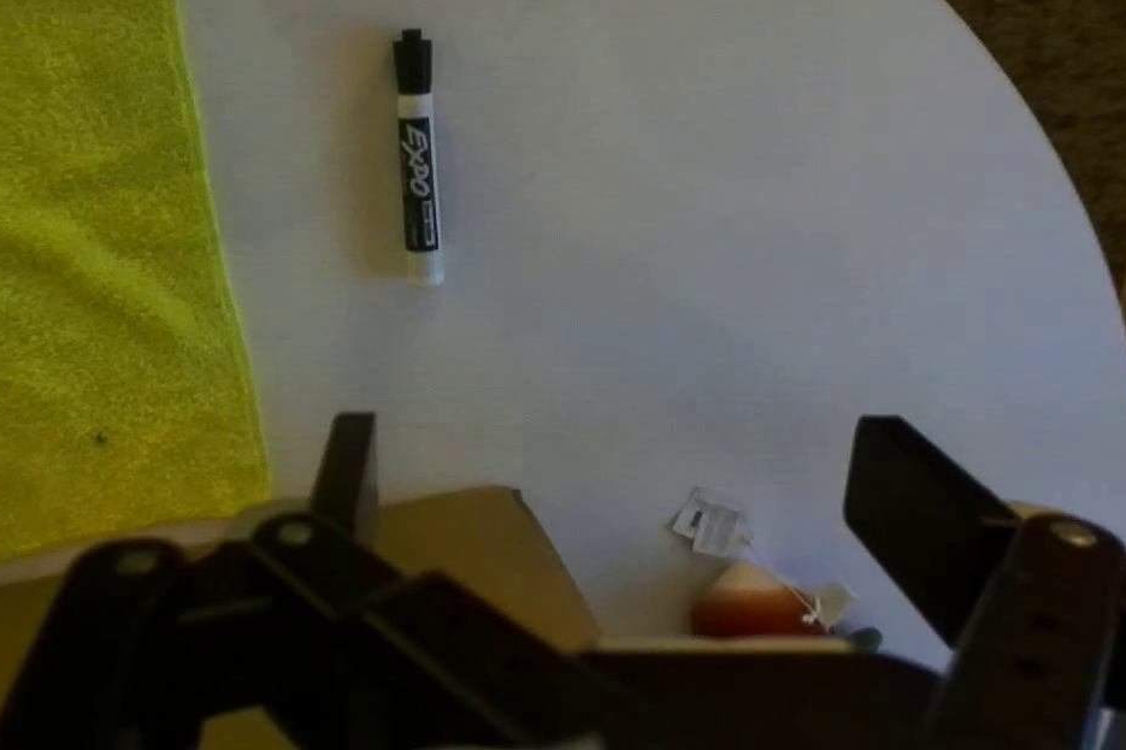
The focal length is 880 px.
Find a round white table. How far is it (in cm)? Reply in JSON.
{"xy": [700, 246], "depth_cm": 48.9}
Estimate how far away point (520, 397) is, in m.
0.502
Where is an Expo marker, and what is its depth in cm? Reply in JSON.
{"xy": [419, 159], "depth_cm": 42.8}
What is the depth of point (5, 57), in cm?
38.0
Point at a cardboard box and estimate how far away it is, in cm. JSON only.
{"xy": [476, 556], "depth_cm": 45.4}
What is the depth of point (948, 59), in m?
0.472
